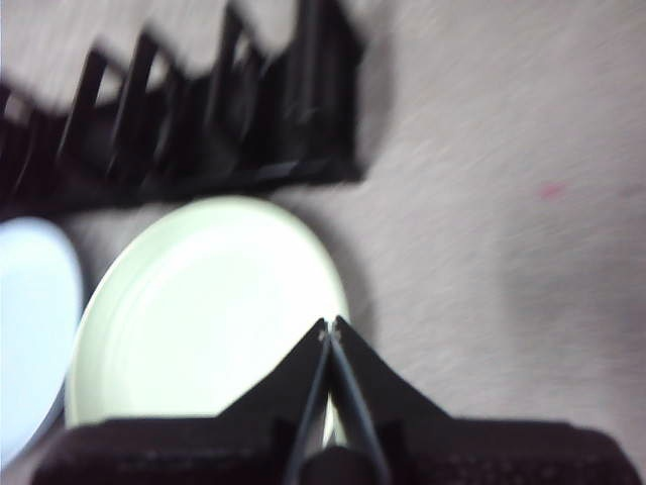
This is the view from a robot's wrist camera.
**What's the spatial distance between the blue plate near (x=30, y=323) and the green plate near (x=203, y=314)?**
17.2 centimetres

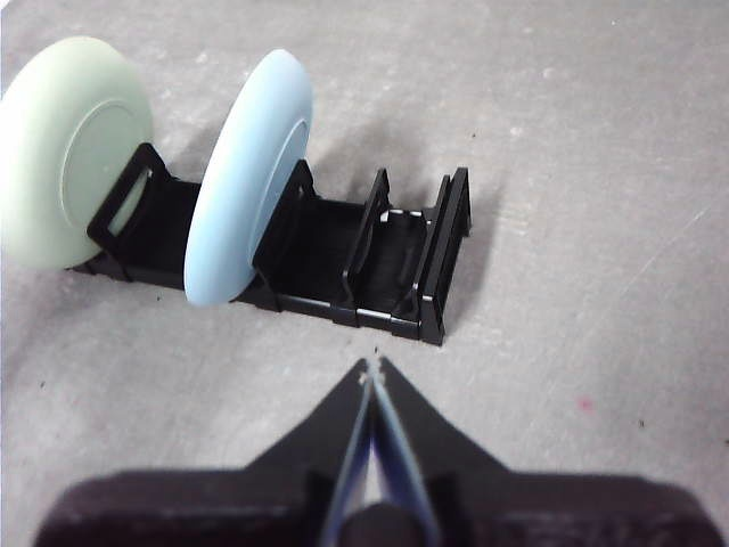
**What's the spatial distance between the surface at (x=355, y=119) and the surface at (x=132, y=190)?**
23.6 centimetres

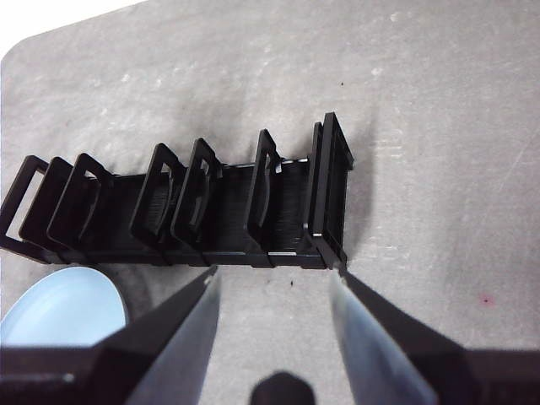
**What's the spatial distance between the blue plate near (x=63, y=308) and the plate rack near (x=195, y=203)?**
21.4 centimetres

